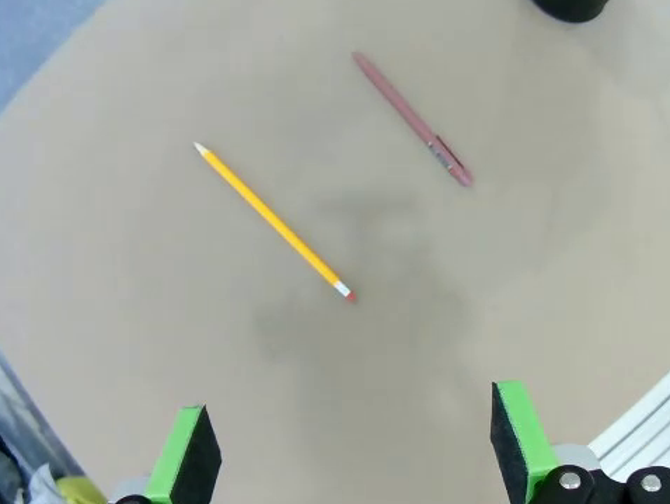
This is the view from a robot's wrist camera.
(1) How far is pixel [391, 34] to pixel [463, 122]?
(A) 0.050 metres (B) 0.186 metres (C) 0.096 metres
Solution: (C) 0.096 metres
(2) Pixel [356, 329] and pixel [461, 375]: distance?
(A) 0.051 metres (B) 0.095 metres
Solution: (B) 0.095 metres
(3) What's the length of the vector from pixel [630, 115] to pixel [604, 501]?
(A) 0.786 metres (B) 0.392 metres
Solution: (B) 0.392 metres
